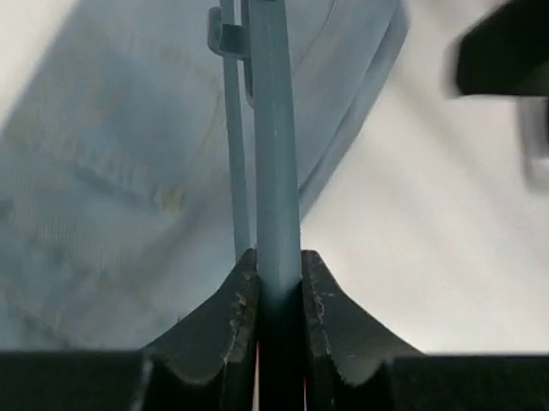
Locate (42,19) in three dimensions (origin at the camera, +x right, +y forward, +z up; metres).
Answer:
(-0.182, 0.401, 0.147)

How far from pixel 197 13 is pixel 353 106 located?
0.15 metres

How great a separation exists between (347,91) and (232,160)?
0.12m

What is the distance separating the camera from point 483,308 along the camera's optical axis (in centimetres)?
41.6

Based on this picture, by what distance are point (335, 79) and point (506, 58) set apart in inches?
13.26

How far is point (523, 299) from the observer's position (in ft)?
1.40

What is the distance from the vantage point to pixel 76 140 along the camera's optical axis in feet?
1.21

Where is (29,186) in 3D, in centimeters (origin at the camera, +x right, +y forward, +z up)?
(-16.4, 34.7, 1.3)

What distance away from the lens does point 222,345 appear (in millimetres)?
80

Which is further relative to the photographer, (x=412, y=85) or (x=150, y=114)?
(x=412, y=85)

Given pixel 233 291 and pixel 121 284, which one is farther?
pixel 121 284

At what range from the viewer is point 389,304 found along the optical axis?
0.40 m

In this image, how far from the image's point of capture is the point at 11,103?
375 mm

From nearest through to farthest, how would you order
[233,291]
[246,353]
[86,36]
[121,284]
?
[246,353] < [233,291] < [121,284] < [86,36]

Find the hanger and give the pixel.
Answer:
[274, 140]

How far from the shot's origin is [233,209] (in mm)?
365

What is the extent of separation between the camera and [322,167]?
1.332 feet
